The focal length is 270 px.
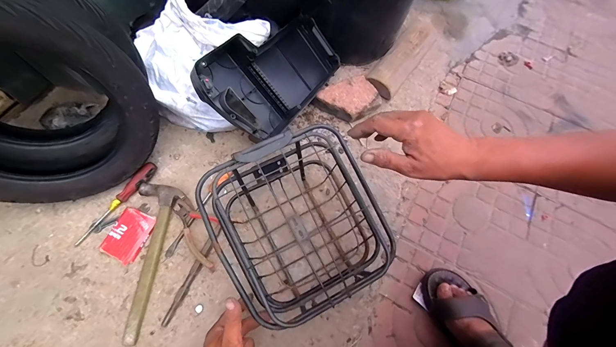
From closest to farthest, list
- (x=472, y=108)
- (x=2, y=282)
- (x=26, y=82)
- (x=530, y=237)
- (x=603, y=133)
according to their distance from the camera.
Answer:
(x=603, y=133)
(x=2, y=282)
(x=26, y=82)
(x=530, y=237)
(x=472, y=108)

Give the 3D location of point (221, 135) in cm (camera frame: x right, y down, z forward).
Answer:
(-23.0, -10.1, 71.3)

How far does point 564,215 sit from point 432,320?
1.573 ft

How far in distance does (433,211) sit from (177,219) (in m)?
0.642

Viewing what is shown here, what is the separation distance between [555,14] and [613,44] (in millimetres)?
226

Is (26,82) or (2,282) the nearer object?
(2,282)

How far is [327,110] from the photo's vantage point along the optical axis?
755 mm

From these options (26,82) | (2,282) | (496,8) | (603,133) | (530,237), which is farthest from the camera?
(496,8)

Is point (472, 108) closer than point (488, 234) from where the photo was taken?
No

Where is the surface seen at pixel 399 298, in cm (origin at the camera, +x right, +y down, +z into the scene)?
(21.1, 29.0, 62.1)

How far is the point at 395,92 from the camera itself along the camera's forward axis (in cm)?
77.9

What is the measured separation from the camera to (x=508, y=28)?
1.003 m

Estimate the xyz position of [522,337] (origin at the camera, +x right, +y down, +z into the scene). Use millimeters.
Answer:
(483, 370, 605)

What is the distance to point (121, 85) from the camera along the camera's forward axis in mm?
472

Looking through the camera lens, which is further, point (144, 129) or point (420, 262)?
point (420, 262)

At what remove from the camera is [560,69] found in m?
0.946

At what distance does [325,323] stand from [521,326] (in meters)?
0.459

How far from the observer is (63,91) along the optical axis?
719mm

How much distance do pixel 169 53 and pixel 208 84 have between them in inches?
6.48

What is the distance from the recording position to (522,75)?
911 mm

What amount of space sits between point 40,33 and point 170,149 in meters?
0.328

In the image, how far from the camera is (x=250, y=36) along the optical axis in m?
0.675

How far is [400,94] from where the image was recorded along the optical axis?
801mm
